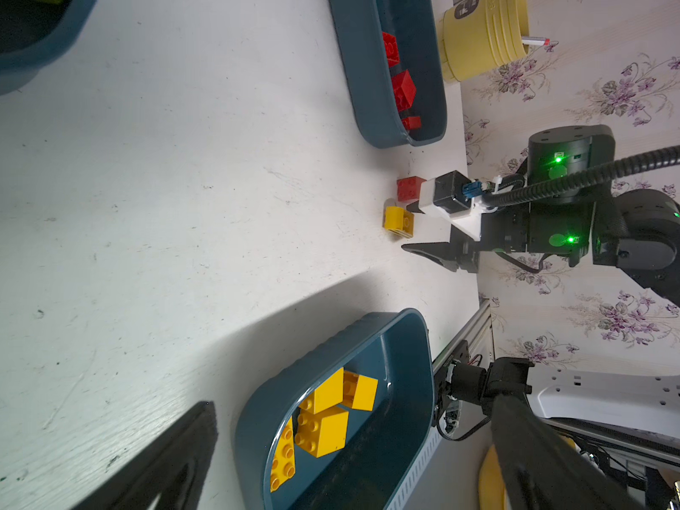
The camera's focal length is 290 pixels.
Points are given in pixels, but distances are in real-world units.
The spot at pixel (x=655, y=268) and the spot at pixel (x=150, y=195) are 42 centimeters apart.
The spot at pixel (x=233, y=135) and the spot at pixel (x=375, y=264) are 23 centimeters apart.
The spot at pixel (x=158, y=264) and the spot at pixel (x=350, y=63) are 29 centimeters apart.
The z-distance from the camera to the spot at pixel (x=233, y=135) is 25 centimeters.
